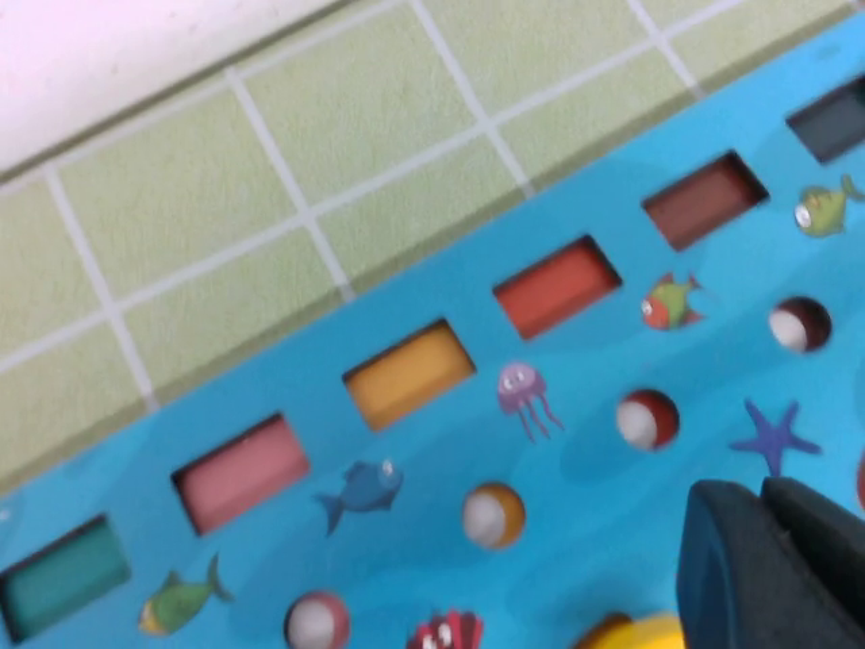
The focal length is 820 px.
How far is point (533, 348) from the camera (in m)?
0.174
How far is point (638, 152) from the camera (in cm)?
18.9
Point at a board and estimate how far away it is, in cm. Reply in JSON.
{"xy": [457, 465], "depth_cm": 16.6}
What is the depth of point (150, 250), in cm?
18.8
